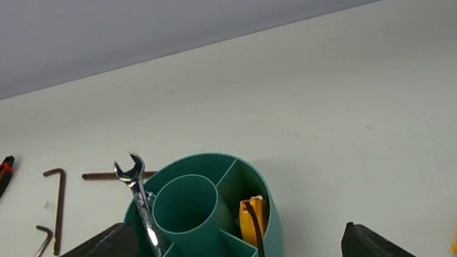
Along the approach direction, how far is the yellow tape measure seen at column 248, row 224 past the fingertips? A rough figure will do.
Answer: Roughly 5 inches
